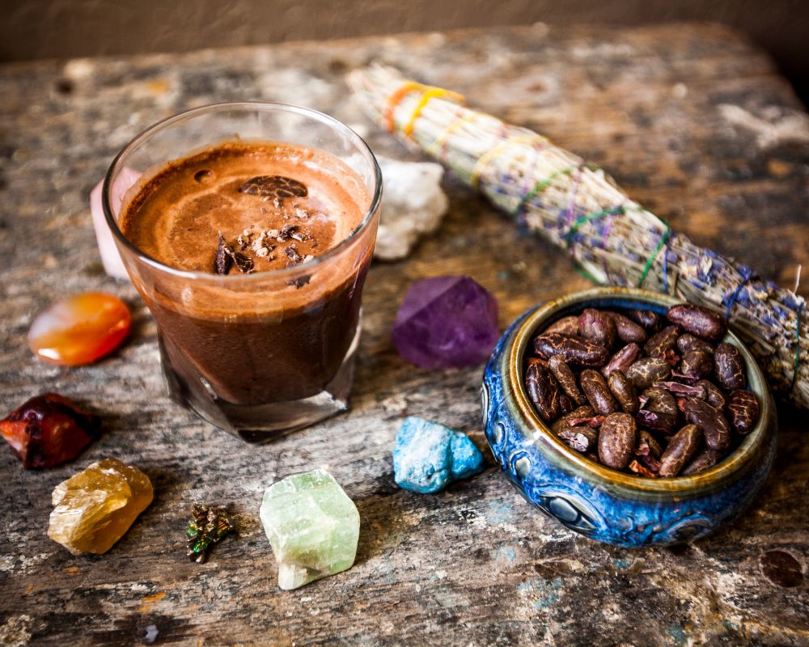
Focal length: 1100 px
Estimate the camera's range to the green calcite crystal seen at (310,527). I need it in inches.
Looks like 13.8 in.

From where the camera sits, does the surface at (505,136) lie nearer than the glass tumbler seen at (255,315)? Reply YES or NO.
NO

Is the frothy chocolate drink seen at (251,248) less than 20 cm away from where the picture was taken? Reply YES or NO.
NO

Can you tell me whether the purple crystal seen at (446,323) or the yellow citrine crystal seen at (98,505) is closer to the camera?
The yellow citrine crystal, by the look of it.

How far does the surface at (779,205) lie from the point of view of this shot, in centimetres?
Approximately 47.7 cm.

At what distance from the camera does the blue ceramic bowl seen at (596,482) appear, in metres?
Around 0.334 m.

